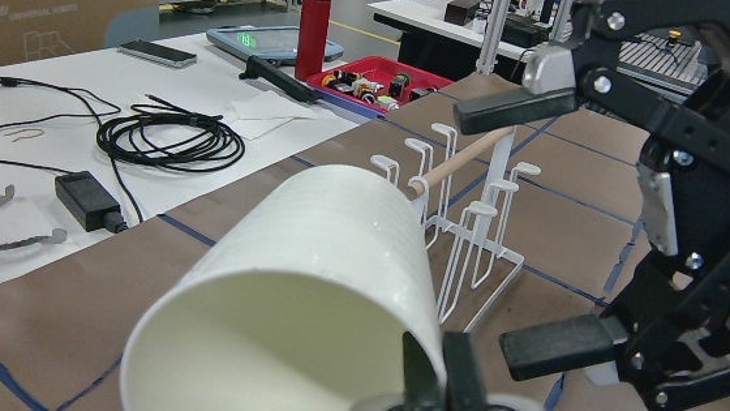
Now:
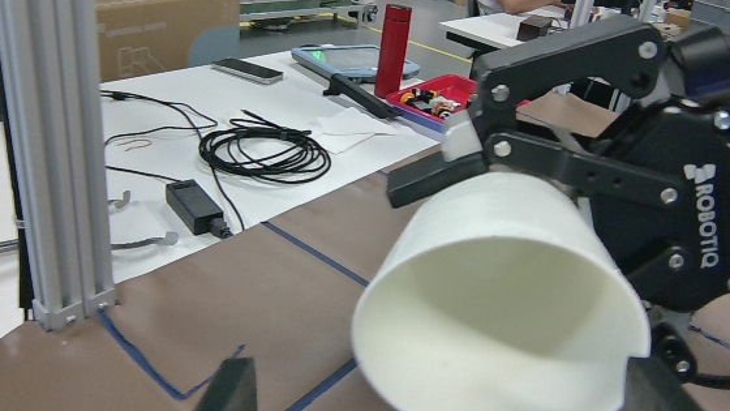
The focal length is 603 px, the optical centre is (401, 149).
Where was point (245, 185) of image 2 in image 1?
[147, 176]
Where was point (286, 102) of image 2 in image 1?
[199, 86]
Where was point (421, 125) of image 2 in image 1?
[342, 108]
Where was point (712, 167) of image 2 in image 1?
moved
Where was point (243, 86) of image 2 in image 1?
[151, 70]
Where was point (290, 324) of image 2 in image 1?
hidden
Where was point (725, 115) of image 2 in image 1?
moved
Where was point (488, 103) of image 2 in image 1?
moved
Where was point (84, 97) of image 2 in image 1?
out of view
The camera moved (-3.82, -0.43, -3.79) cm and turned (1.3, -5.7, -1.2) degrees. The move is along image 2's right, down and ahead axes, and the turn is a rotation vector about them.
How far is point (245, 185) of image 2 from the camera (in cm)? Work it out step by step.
Same point in image 1: (147, 176)
Lens distortion: small
Without the rotation = (147, 176) rotated by (-1.3, 5.7, 1.2) degrees = (214, 184)
Shift in x = 214 - 245 = -31 px
Pixels from centre = 214 - 401 = -187 px
Depth = (focal length * move right - pixels from centre * move ahead) / shift = (603 * (-3.82) - (-187) * (-3.79)) / (-31) = (-2303.46 - 708.73) / (-31) = -3012.19 / (-31) = 97.2 cm
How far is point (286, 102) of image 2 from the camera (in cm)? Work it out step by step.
Same point in image 1: (199, 86)
Lens distortion: small
Without the rotation = (199, 86) rotated by (-1.3, 5.7, 1.2) degrees = (265, 98)
Shift in x = 265 - 286 = -21 px
Pixels from centre = 265 - 401 = -136 px
Depth = (focal length * move right - pixels from centre * move ahead) / shift = (603 * (-3.82) - (-136) * (-3.79)) / (-21) = (-2303.46 - 515.44) / (-21) = -2818.9 / (-21) = 134.2 cm
